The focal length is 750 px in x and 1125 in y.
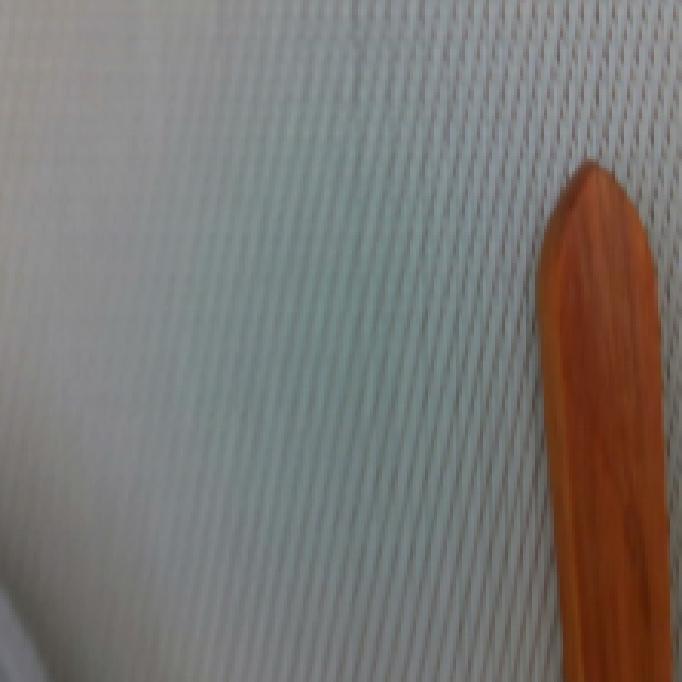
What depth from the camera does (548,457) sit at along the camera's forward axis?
127 mm

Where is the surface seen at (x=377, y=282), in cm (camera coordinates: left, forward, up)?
(-0.6, 12.7, 0.7)

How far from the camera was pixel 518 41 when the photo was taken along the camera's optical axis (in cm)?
12.7

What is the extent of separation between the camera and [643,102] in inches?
5.04

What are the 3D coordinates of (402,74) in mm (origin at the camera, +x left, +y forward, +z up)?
(-10, 126, 30)

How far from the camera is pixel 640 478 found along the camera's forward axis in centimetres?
12.4

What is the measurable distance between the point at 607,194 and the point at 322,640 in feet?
0.226

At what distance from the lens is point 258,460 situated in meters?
0.127

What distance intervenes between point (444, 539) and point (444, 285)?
0.029 metres

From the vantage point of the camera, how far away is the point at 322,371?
0.128 metres

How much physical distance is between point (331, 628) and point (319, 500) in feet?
0.049

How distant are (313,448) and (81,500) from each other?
0.039 m

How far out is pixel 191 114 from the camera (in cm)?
12.6

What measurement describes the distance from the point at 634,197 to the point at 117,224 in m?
0.087

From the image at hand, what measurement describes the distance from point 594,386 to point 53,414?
9.0 centimetres

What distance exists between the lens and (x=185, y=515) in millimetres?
127

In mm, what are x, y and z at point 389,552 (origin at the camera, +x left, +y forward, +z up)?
(-8, 128, -24)

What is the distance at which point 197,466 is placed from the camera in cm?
12.7
